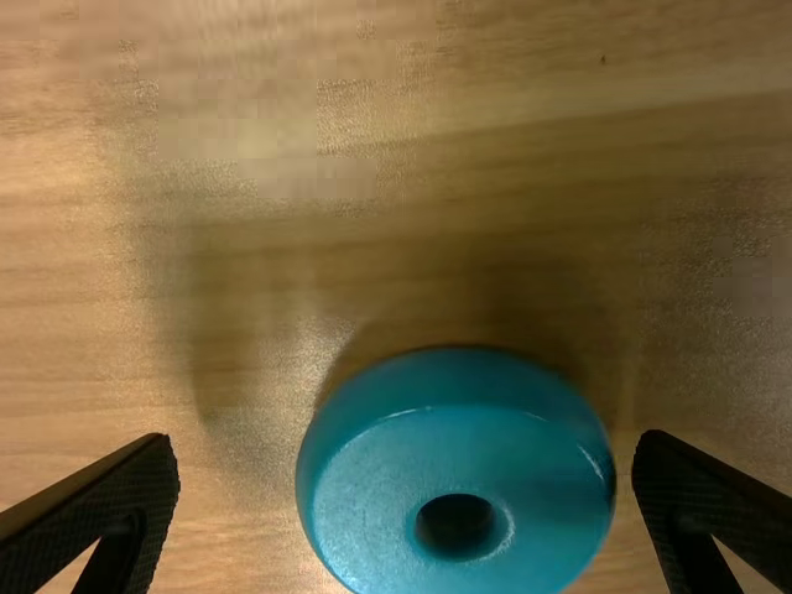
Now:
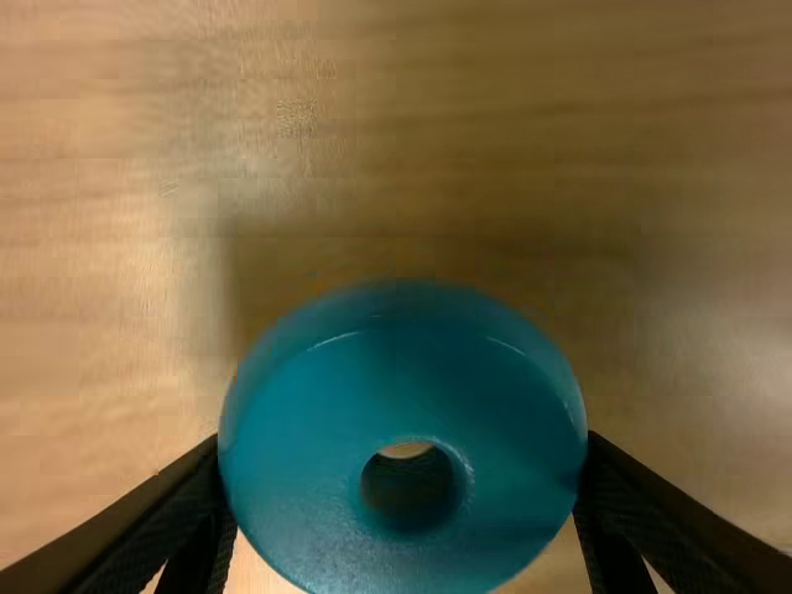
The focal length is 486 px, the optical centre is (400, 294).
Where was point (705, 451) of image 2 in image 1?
out of view
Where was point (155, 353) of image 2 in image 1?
[261, 495]
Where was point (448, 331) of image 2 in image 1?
moved
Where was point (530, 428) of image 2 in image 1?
moved
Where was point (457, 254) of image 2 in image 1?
hidden
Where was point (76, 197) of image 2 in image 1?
[202, 375]
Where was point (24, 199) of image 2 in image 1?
[160, 376]
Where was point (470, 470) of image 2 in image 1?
moved
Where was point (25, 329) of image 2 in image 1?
hidden
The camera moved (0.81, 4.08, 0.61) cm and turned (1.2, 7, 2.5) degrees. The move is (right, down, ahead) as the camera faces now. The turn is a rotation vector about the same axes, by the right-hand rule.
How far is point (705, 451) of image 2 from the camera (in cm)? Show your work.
Match in image 1: out of view, so can't triangulate
Estimated depth ≈ 13.6 cm
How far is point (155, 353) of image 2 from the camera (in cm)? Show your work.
Match in image 1: (261, 495)
Lens distortion: small
With the camera's turn undone = (261, 495) rotated by (-1.2, -7, -2.5) degrees = (202, 524)
Shift in y = 524 − 353 = 171 px
Pixels from centre = 524 − 294 = 230 px
Depth = (focal length × move down − pixels from centre × move ahead) ÷ shift = (486 × 4.08 − 230 × 0.61) ÷ 171 = (1982.88 − 140.3) ÷ 171 = 1842.58 ÷ 171 = 10.8 cm
